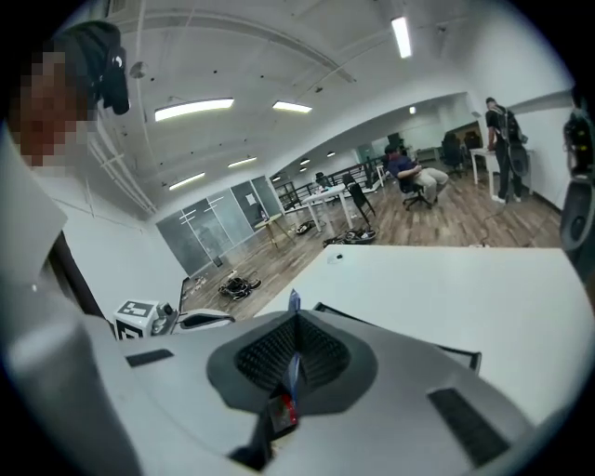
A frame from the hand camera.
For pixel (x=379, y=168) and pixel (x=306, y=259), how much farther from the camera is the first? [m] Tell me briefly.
Roughly 1.83 m farther from the camera.
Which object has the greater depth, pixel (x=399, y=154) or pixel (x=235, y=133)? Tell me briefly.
Pixel (x=235, y=133) lies farther out.
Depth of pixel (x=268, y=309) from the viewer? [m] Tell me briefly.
About 0.40 m from the camera.
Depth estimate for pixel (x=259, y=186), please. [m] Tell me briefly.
Depth: 5.56 m.
